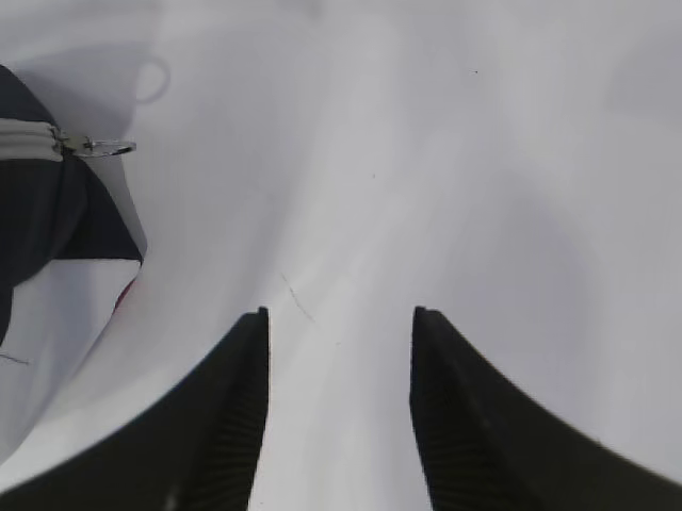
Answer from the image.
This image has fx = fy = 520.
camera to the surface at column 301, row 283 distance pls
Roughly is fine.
Around 12in.
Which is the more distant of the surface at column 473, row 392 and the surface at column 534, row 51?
The surface at column 534, row 51.
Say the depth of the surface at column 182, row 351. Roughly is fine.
Around 12in.
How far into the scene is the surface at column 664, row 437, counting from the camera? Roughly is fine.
Around 13in.
